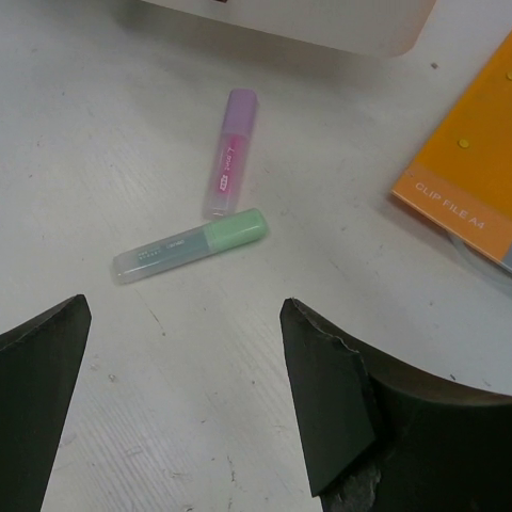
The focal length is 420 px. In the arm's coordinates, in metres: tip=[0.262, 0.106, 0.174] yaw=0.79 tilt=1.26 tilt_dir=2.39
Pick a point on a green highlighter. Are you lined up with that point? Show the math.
Green highlighter: at (242, 228)
Where the gripper would land, going straight down: (207, 366)
Gap right in the image: about 0.026 m
Gap up in the image: about 0.099 m
Image right, in the arm's axes = (cos(yaw), sin(yaw)) = (cos(0.79), sin(0.79)) = (0.704, 0.710)
Image up, in the arm's axes = (-sin(yaw), cos(yaw)) = (-0.710, 0.704)
Move = gap right * image right + gap up * image up = 0.026 * (0.704, 0.710) + 0.099 * (-0.710, 0.704) = (-0.052, 0.088) m
Target = tip + move = (0.262, 0.106) + (-0.052, 0.088) = (0.210, 0.194) m
Distance to move = sqrt((-0.052)^2 + 0.088^2) = 0.102 m
Lined up (within 0.02 m)? 0.102 >= 0.02, so no
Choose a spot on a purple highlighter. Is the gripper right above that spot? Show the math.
Purple highlighter: at (242, 101)
Where the gripper would land, going straight down: (207, 366)
Gap right in the image: about 0.029 m
Gap up in the image: about 0.213 m
Image right, in the arm's axes = (cos(yaw), sin(yaw)) = (cos(0.79), sin(0.79)) = (0.704, 0.710)
Image up, in the arm's axes = (-sin(yaw), cos(yaw)) = (-0.710, 0.704)
Move = gap right * image right + gap up * image up = 0.029 * (0.704, 0.710) + 0.213 * (-0.710, 0.704) = (-0.131, 0.171) m
Target = tip + move = (0.262, 0.106) + (-0.131, 0.171) = (0.131, 0.277) m
Distance to move = sqrt((-0.131)^2 + 0.171^2) = 0.215 m
Lined up (within 0.02 m)? 0.215 >= 0.02, so no
